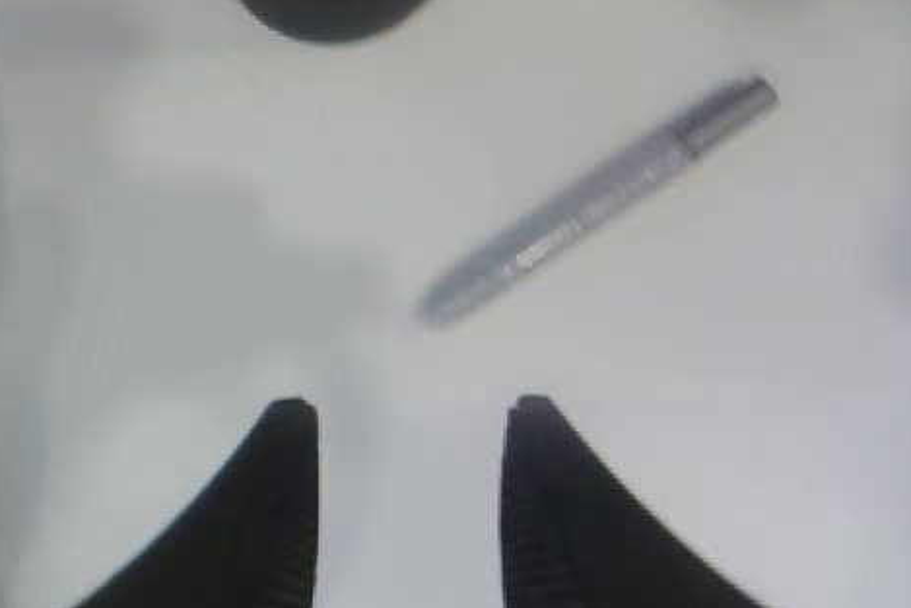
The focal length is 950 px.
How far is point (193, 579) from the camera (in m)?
0.078
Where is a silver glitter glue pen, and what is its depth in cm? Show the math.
Location: (603, 197)
Edges: (421, 314), (768, 83)
Size in the image = sqrt((768 - 421)**2 + (314 - 83)**2) = 417 px
True size ~ 13.1 cm
Depth = focal length * true size / size in the image = 950 * 13.1 / 417 = 29.8 cm
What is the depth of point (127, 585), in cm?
7.7
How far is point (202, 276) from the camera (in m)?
0.310
